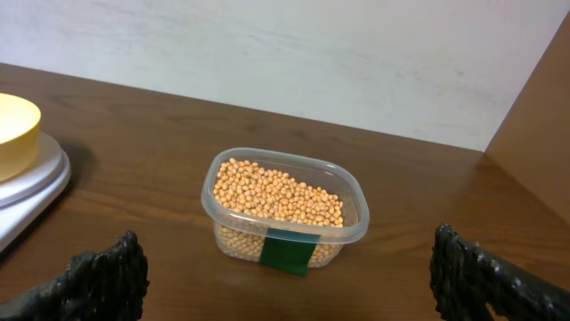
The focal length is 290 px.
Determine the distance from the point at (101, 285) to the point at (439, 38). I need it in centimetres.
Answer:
Approximately 66.4cm.
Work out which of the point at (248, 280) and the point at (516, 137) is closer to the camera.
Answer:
The point at (248, 280).
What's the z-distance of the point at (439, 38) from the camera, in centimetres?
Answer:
Approximately 56.5cm.
